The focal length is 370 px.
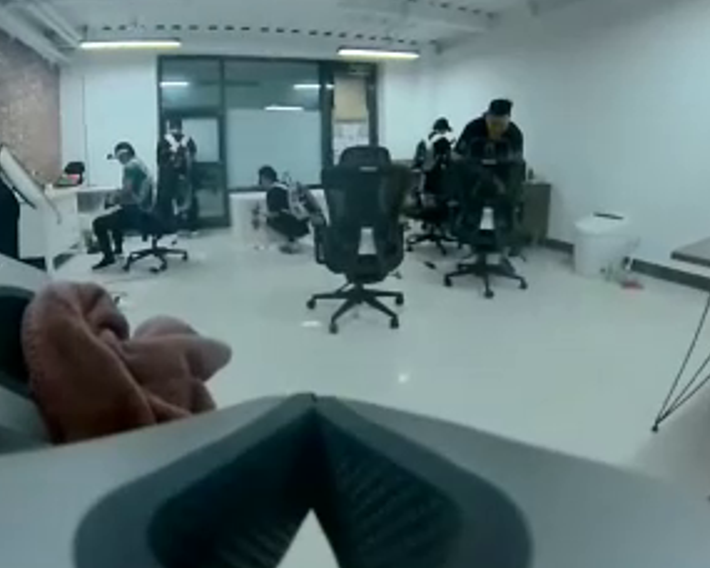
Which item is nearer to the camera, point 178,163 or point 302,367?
point 302,367

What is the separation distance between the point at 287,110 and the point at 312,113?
1.167ft

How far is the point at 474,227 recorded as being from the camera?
2794 millimetres

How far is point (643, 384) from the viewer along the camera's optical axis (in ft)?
5.51

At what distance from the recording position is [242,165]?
4.67 m

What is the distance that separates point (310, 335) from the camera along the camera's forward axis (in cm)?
228.9

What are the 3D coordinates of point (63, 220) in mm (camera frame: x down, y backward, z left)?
(-530, -3177, 2999)

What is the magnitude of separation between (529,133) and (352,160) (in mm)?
3143

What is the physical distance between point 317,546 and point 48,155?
4.84 m

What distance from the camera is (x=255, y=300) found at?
108.81 inches

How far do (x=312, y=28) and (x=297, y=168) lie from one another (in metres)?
2.04

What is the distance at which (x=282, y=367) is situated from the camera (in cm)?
194.2

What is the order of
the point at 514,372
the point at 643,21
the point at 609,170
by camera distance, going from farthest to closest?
the point at 609,170 > the point at 643,21 > the point at 514,372

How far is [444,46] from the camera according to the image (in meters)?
4.97

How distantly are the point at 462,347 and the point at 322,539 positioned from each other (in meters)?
1.37

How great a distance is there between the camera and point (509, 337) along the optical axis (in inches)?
88.82

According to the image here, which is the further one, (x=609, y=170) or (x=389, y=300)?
(x=609, y=170)

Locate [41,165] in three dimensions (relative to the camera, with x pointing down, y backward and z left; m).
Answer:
(-1.199, -3.292, 3.603)

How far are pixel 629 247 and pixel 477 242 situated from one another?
1.69 meters

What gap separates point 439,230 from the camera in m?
4.27

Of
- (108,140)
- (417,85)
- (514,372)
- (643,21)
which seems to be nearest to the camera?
(514,372)

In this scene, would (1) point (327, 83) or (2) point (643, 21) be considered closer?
(2) point (643, 21)

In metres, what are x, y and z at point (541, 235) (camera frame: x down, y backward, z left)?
(-0.500, -4.201, -2.194)
